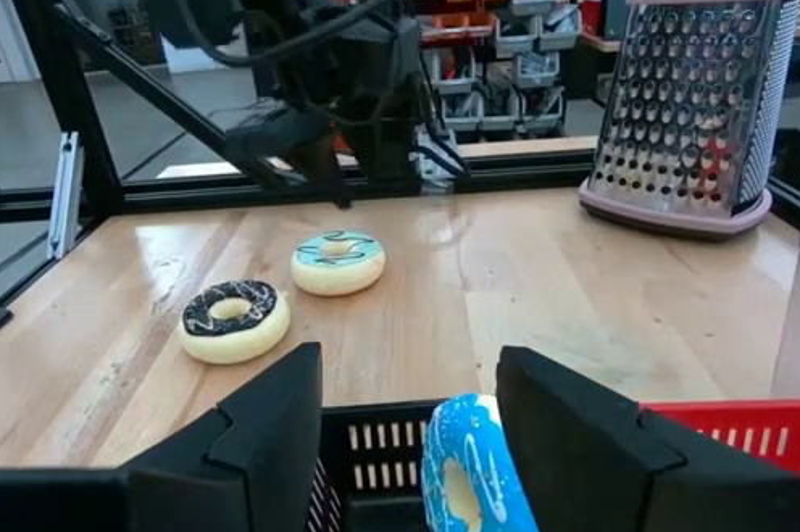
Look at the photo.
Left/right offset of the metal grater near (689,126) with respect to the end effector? 26.6 centimetres to the right
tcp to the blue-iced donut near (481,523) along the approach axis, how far 5.3 centimetres
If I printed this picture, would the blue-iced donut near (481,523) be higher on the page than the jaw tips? no
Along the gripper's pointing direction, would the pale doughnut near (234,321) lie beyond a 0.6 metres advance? no
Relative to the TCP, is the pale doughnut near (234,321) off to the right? no
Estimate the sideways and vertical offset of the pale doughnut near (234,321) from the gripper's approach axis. 9.9 centimetres to the left, 10.9 centimetres down
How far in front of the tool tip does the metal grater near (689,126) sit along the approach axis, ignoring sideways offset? 35.1 centimetres
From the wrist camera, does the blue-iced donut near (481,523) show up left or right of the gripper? right
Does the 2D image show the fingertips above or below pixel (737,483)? above
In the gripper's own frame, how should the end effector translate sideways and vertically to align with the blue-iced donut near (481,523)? 3.6 centimetres to the right, 10.0 centimetres down
